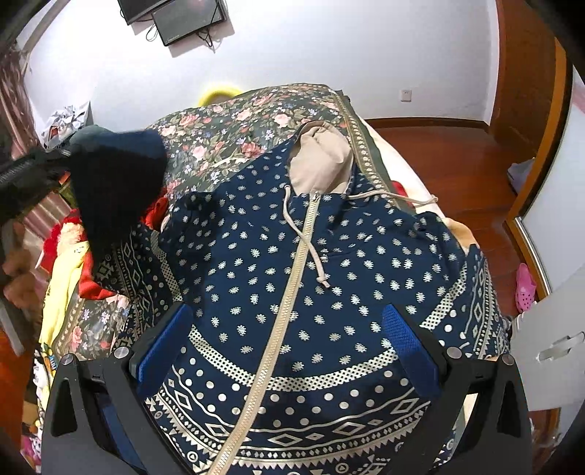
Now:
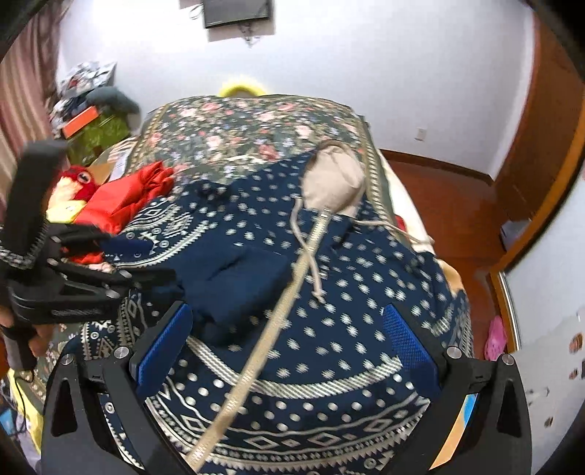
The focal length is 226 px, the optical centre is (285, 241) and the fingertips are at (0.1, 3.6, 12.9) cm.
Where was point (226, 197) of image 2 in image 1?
[215, 203]
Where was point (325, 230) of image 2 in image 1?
[316, 212]
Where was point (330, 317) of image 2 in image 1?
[339, 300]
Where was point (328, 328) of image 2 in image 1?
[337, 312]
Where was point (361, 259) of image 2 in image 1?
[362, 235]
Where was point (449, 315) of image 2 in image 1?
[465, 275]
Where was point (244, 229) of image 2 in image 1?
[237, 230]
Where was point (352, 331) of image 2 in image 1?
[363, 311]
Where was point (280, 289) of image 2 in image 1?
[283, 282]
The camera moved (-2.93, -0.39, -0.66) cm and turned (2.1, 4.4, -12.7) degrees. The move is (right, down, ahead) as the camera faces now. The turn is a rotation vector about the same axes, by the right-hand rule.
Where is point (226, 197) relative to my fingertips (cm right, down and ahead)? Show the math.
Match in image 1: (215, 203)
Lens distortion: too large to triangulate
Depth by eye: about 32.7 cm
Right of the camera: about -8.8 cm
Down from the camera: about -6.6 cm
Offset = (right, down, depth) - fingertips = (-8.8, -6.6, 32.7) - (0.1, 3.6, 12.9) = (-8.9, -10.2, 19.8) cm
Between the fingers? no
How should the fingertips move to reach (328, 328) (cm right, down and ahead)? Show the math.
Match in image 1: (337, 312)
Lens distortion: small
With the camera's turn undone = (337, 312) rotated by (-2.1, -4.4, 12.7) degrees = (302, 328)
Disparity in x = 302 - 328 = -26 px
Pixels from centre = 302 - 285 = 17 px
Depth = (focal length * move right - pixels from centre * move ahead) / disparity = (226 * (-2.93) - 17 * (-0.66)) / (-26) = (-662.18 - (-11.22)) / (-26) = -650.96 / (-26) = 25.0 cm
Right of the camera: about 5.1 cm
Down from the camera: about 10.3 cm
Offset = (right, down, depth) - fingertips = (5.1, 10.3, 25.0) - (0.1, 3.6, 12.9) = (5.0, 6.7, 12.1) cm
Between the fingers? no
